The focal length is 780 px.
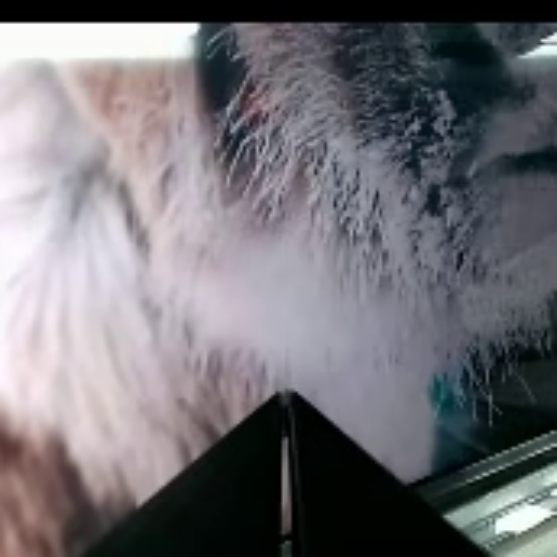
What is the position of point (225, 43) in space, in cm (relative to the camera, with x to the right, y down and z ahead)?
(-3.0, -13.1, 43.7)

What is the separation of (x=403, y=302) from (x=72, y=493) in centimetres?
23.5

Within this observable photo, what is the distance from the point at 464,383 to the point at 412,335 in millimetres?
58

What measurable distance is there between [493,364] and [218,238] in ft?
0.75

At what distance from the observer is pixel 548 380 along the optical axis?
0.57 m

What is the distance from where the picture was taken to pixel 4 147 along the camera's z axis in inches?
14.76

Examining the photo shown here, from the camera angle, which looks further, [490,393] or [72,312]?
[490,393]

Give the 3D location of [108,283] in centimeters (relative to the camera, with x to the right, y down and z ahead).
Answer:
(-8.8, 0.3, 40.0)

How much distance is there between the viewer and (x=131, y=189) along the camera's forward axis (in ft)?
1.34

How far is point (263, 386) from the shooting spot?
0.45 m

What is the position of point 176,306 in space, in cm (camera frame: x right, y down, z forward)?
(-5.5, 1.5, 41.9)

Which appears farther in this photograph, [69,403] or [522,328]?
[522,328]

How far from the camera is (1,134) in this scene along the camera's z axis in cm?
37.4

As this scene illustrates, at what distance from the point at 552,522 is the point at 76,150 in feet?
1.41

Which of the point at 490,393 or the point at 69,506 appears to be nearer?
the point at 69,506

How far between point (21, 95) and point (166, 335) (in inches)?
5.54

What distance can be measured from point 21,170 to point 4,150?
12 mm

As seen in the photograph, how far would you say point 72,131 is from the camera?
0.39 metres

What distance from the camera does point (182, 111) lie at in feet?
1.39

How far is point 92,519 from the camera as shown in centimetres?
39.0

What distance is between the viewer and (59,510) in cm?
38.2
